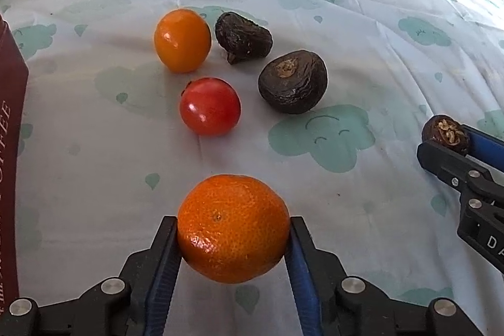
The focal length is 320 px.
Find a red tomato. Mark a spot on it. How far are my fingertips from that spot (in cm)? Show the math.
Where the fingertips would meet: pixel (233, 226), depth ≈ 13.1 cm
Red tomato: pixel (211, 106), depth ≈ 15.6 cm
Forward = object depth - fingertip depth = 15.6 - 13.1 = 2.5 cm
Right of the fingertips ≈ -1.1 cm
Down from the fingertips ≈ -5.3 cm
Straight-line distance = sqrt(forward^2 + right^2 + down^2) = sqrt(2.5^2 + (-1.1)^2 + (-5.3)^2) = 6.0 cm
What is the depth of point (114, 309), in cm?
6.9
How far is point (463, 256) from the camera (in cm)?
14.4
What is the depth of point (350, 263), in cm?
14.2
